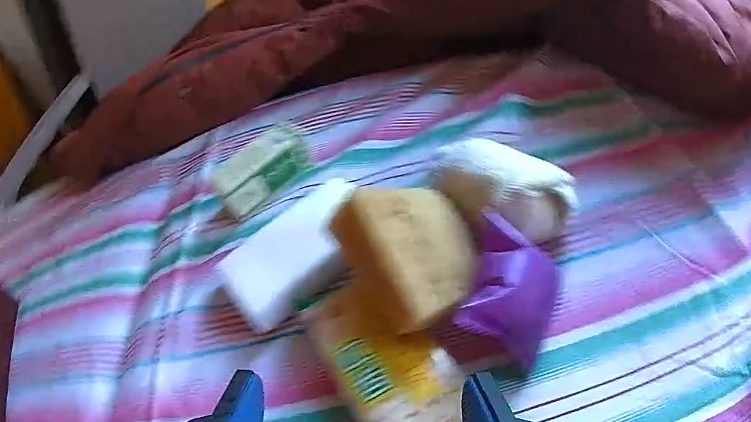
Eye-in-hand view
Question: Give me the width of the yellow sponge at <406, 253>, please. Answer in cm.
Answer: 6.3 centimetres

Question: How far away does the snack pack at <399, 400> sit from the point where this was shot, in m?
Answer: 0.181 metres

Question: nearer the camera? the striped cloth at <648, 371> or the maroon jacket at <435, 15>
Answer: The striped cloth

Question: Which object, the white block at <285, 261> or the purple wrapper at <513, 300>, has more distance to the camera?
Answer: The white block

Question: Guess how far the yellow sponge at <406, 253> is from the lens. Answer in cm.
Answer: 19.0 centimetres

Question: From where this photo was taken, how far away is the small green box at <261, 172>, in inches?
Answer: 11.2 inches

